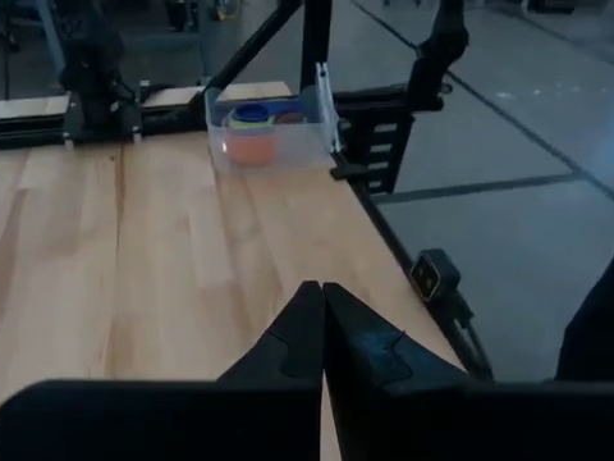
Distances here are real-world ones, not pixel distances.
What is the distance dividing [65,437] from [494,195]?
2.27 meters

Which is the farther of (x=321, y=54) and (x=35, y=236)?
(x=321, y=54)

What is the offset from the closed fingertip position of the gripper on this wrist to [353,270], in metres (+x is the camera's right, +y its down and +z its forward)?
(0.050, 0.029, 0.395)

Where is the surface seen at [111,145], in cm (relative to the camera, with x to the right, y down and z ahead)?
(-32.4, -14.1, 67.3)

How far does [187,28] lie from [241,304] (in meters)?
3.27

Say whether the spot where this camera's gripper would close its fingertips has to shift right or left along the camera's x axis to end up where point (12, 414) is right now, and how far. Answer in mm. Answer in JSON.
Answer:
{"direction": "left", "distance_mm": 31}

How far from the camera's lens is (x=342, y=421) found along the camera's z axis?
3.25 inches

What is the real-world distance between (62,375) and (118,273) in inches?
5.10

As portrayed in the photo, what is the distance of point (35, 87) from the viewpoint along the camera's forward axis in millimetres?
2471

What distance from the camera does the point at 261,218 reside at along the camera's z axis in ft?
1.85

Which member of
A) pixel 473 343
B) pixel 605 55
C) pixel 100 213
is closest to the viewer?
pixel 473 343

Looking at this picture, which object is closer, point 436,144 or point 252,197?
point 252,197

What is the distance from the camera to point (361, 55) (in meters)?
3.27

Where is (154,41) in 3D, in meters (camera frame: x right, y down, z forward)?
(-1.149, -1.416, 3.060)

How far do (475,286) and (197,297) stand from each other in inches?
54.94

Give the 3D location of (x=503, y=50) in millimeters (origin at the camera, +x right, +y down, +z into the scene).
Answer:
(1762, -1616, 3783)

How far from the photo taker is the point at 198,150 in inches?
26.72

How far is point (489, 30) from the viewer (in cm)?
422.5

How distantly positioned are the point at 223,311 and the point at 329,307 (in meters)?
0.38

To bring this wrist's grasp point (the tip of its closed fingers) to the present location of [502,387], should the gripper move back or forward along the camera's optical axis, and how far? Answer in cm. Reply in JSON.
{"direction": "back", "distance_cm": 7.1}

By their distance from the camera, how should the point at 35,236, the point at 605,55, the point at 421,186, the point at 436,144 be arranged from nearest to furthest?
the point at 35,236 < the point at 421,186 < the point at 436,144 < the point at 605,55

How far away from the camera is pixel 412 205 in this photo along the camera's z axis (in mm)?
1968

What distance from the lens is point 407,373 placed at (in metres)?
0.06

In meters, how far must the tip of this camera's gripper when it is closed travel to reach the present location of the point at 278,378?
0.05

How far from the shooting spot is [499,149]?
2460mm

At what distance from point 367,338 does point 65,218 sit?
56.8 centimetres

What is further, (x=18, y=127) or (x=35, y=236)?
(x=18, y=127)
